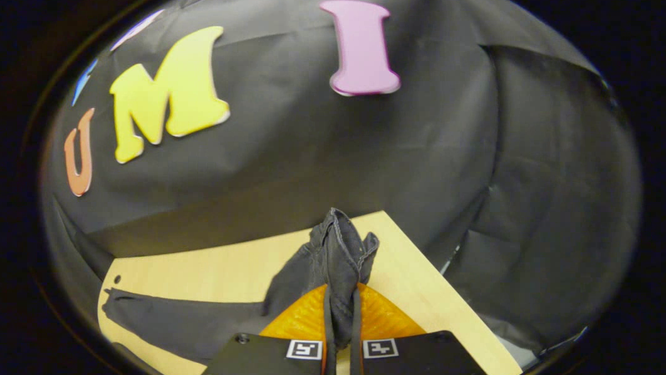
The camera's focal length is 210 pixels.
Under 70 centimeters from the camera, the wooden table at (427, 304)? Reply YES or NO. YES
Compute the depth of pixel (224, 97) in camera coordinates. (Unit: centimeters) 31.7
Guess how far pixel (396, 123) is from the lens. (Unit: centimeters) 45.5
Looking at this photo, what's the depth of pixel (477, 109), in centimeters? 44.6
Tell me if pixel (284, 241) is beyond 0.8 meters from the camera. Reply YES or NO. NO
